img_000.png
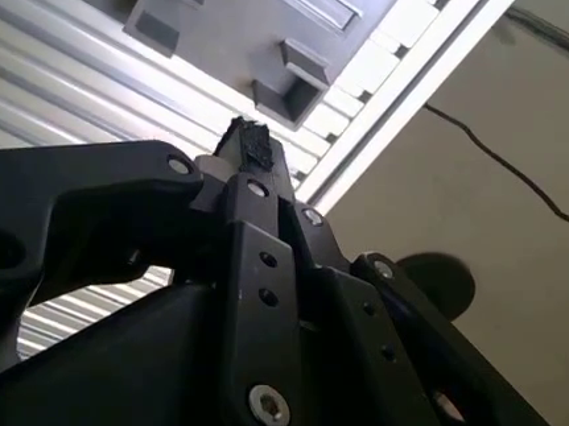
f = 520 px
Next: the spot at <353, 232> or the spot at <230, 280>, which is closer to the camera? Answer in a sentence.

Comparing how far the spot at <353, 232> and the spot at <230, 280> are from the camera, the nearer is the spot at <230, 280>.

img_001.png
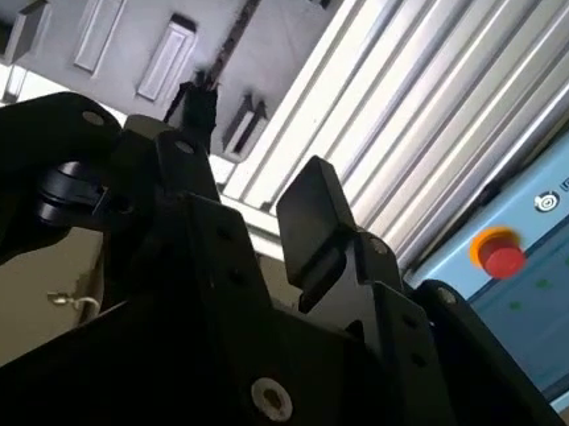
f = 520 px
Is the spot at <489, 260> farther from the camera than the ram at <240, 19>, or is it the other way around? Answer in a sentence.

Checking the spot at <489, 260> against the ram at <240, 19>, the farther from the camera turns out to be the spot at <489, 260>.

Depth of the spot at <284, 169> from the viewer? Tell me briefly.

The depth at the spot at <284, 169> is 0.386 m.

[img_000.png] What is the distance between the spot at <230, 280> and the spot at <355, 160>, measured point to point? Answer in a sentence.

The spot at <230, 280> and the spot at <355, 160> are 0.333 m apart.

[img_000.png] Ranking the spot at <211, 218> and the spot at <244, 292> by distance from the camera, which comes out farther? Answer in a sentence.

Ranking the spot at <211, 218> and the spot at <244, 292> by depth, the farther comes out as the spot at <211, 218>.

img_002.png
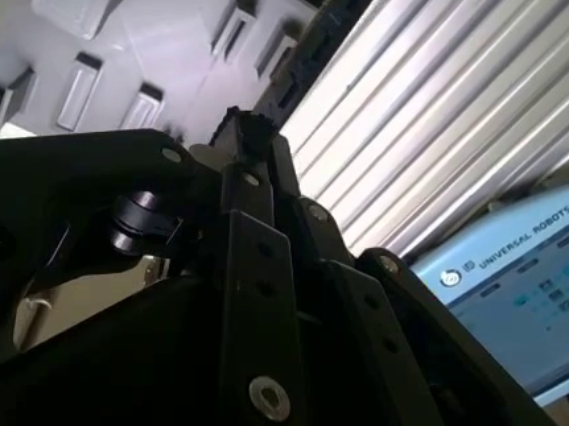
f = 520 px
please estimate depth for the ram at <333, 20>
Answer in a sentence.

The ram at <333, 20> appears at a camera distance of 0.144 m.

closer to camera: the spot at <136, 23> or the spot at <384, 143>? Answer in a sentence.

Between the spot at <136, 23> and the spot at <384, 143>, the one that comes first in depth is the spot at <136, 23>.

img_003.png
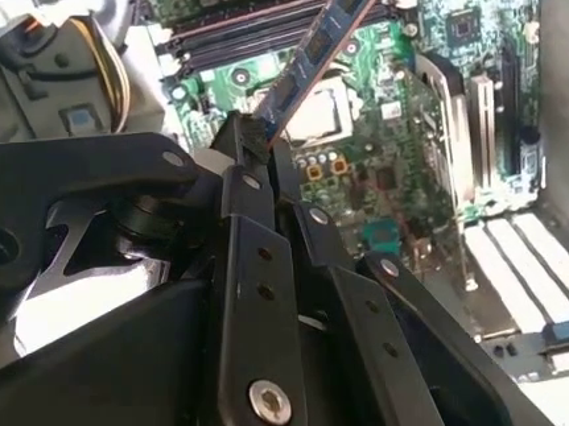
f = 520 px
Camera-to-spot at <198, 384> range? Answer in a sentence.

From the lens, the spot at <198, 384> is about 0.071 m away.

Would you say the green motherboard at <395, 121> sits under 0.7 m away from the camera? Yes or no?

Yes

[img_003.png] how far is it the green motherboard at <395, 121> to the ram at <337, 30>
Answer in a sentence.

The distance of the green motherboard at <395, 121> from the ram at <337, 30> is about 0.239 m.

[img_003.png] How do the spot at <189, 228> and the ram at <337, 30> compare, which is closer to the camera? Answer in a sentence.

Depth-wise, of the spot at <189, 228> and the ram at <337, 30>, the nearer is the spot at <189, 228>.

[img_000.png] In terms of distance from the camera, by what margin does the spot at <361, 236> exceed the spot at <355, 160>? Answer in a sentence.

The additional distance from the camera to the spot at <361, 236>, beyond the spot at <355, 160>, is 1.080 m.

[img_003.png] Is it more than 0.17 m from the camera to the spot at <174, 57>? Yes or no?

Yes

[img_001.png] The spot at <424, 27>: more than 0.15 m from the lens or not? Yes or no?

Yes

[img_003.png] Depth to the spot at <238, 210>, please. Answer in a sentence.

Along the camera's viewing axis, the spot at <238, 210> is 0.113 m out.

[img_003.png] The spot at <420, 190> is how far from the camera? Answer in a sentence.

The distance from the camera to the spot at <420, 190> is 0.407 m.

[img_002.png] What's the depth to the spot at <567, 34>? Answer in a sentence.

The spot at <567, 34> appears at a camera distance of 0.369 m.

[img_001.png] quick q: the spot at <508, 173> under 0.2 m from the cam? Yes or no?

No

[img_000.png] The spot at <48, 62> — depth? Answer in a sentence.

In camera coordinates, the spot at <48, 62> has a depth of 0.338 m.

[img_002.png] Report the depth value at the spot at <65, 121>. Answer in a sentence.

Relative to the camera, the spot at <65, 121> sits at a depth of 0.360 m.

